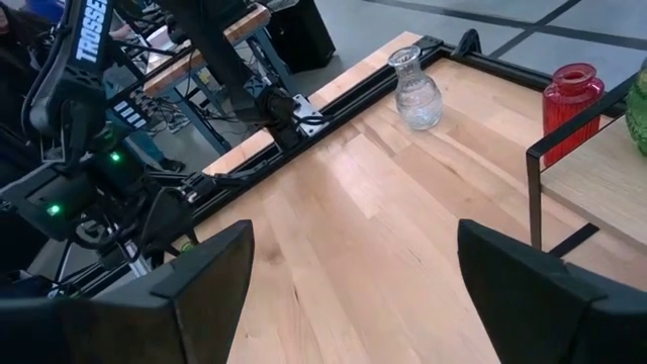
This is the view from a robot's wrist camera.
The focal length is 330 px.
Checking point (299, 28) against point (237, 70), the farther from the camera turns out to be point (299, 28).
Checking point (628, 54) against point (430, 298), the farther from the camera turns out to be point (628, 54).
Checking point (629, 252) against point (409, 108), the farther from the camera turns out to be point (409, 108).
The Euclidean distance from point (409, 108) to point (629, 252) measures 332 millimetres.
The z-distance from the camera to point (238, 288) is 89 millimetres.
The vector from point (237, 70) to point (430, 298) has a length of 456 millimetres.
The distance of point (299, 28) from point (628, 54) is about 2076 millimetres.
